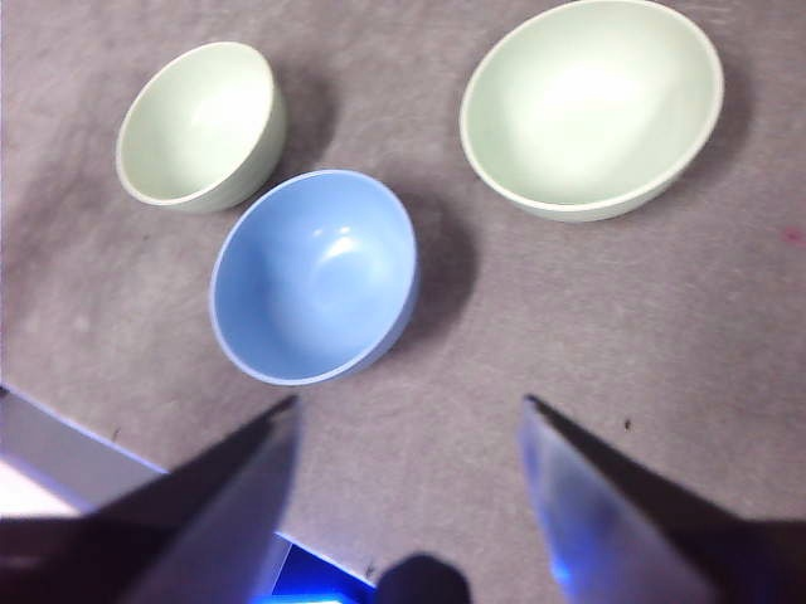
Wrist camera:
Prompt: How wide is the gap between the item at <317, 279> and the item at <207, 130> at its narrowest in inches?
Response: Around 1.3 inches

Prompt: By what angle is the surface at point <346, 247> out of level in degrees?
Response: Around 21°

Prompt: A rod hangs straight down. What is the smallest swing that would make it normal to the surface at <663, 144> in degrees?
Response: Around 45°

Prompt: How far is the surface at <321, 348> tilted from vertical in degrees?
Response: Around 53°

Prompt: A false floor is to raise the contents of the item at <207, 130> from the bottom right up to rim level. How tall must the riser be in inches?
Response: Around 1.9 inches

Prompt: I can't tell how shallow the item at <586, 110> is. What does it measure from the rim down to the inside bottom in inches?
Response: Around 2.1 inches

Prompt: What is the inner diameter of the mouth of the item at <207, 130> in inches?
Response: Around 5.0 inches

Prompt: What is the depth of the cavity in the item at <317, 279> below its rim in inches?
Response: Around 2.0 inches

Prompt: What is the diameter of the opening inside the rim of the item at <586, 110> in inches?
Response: Around 5.2 inches

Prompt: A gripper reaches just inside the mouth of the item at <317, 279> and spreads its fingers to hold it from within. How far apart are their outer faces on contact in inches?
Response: Around 5.2 inches

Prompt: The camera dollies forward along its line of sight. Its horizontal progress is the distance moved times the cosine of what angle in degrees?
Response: Around 62°

